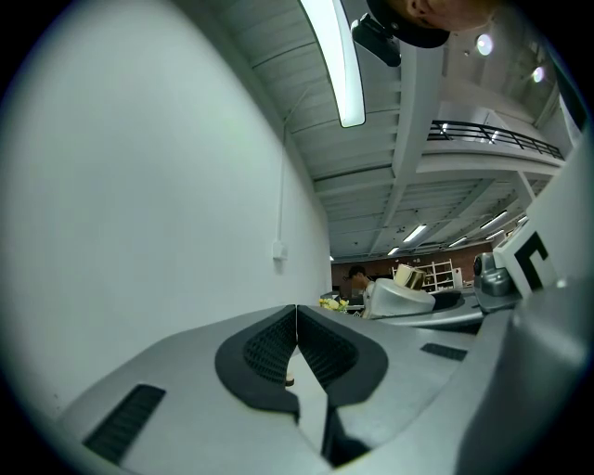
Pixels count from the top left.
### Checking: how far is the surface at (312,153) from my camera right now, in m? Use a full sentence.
Along the camera's viewing axis, the surface at (312,153) is 1.471 m out.

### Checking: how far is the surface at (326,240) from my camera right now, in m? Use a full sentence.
Along the camera's viewing axis, the surface at (326,240) is 2.298 m out.

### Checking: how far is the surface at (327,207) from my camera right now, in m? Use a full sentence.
Along the camera's viewing axis, the surface at (327,207) is 2.607 m out.

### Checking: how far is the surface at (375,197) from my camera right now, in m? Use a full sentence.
Along the camera's viewing axis, the surface at (375,197) is 2.237 m out.

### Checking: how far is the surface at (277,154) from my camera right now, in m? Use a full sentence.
Along the camera's viewing axis, the surface at (277,154) is 0.859 m out.

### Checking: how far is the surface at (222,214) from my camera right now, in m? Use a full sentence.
Along the camera's viewing axis, the surface at (222,214) is 0.419 m out.

